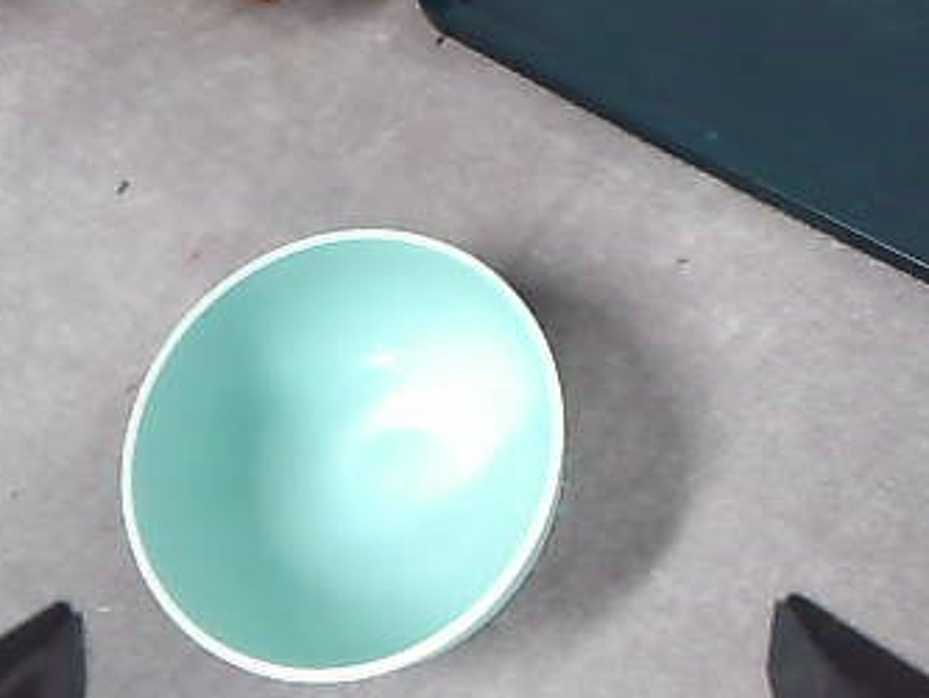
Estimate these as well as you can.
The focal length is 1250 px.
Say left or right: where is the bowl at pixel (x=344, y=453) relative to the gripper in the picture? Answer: left
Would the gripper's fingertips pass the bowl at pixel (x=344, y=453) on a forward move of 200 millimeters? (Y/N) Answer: N
